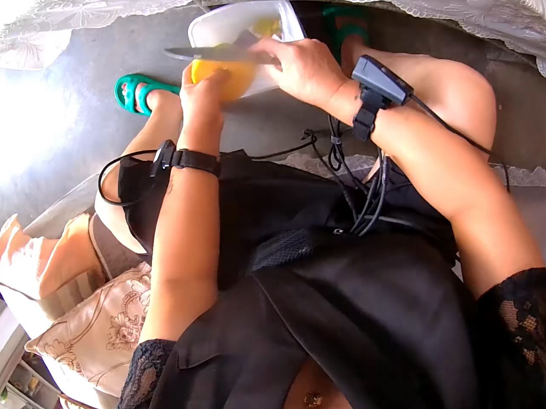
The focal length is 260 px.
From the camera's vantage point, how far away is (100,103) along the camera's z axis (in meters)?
0.725

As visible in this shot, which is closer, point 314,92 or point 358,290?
point 358,290

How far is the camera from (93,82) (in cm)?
68.9

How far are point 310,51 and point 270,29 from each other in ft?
1.188

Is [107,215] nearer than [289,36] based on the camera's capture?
Yes

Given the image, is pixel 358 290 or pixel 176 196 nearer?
pixel 358 290

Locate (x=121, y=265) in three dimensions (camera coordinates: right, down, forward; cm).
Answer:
(-32.4, 13.3, 49.1)

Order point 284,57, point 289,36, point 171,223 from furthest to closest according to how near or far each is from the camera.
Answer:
point 289,36 → point 171,223 → point 284,57

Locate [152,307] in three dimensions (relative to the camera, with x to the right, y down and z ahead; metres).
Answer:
(-0.139, 0.121, 0.269)

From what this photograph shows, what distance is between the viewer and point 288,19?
427 millimetres

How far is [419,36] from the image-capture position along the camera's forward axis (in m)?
0.621

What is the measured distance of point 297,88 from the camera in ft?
1.038

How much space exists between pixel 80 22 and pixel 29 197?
1197mm

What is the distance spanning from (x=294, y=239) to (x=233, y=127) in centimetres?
57.1

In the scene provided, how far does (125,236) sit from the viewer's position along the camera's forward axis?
33.3cm

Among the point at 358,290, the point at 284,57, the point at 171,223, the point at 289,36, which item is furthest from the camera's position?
the point at 289,36

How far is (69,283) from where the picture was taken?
402mm

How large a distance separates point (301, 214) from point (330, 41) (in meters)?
0.607

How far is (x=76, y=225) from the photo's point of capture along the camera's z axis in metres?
0.411

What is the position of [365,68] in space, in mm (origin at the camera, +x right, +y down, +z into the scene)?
(106, -151, 253)

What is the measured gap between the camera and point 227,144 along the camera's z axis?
834 millimetres

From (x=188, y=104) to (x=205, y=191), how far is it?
0.136 m

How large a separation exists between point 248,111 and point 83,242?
58.3cm
